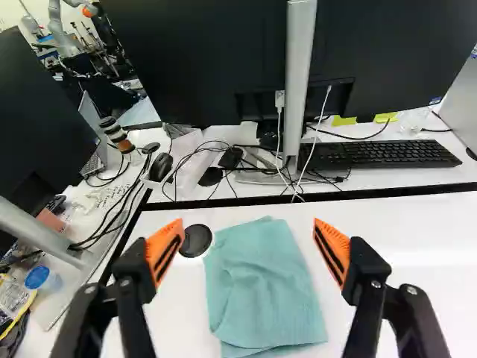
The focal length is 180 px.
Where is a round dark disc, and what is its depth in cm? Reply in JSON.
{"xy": [196, 244], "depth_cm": 42.5}
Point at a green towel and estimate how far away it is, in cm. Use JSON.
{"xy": [262, 302], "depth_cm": 31.5}
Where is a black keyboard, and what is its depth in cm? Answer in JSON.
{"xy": [419, 153], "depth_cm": 49.9}
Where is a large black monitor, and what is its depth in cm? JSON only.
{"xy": [207, 57], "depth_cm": 37.5}
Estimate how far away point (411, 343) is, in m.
0.07
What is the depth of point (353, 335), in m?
0.07
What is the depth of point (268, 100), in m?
0.45
